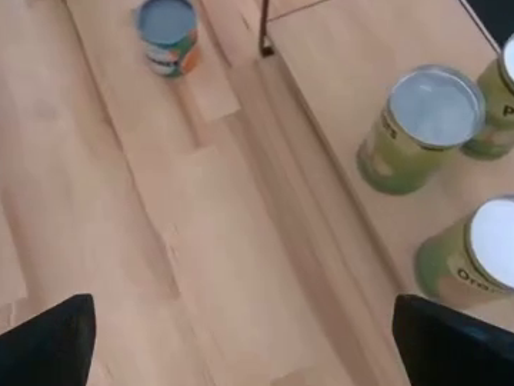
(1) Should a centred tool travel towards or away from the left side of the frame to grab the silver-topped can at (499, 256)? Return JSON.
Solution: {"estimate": "away from"}
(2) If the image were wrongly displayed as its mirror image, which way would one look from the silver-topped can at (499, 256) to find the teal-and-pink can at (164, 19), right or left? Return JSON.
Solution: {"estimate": "right"}
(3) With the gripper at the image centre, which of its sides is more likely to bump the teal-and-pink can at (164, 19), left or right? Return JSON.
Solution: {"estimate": "left"}
